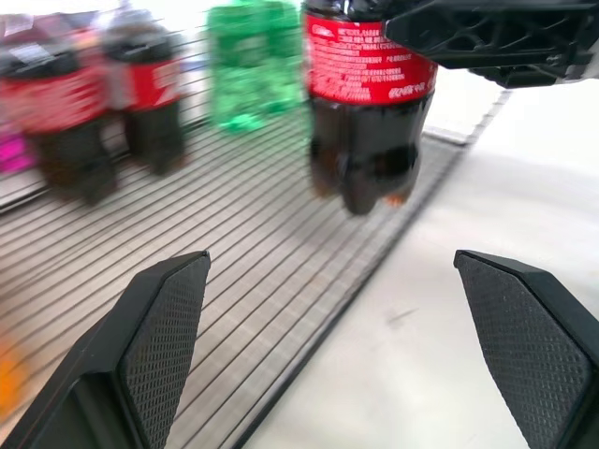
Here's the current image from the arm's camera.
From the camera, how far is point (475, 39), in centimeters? 13.1
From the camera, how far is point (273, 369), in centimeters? 19.6
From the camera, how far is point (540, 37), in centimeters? 13.1
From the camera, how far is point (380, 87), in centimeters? 15.9
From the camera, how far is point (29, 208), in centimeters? 29.0
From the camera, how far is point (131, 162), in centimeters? 32.6
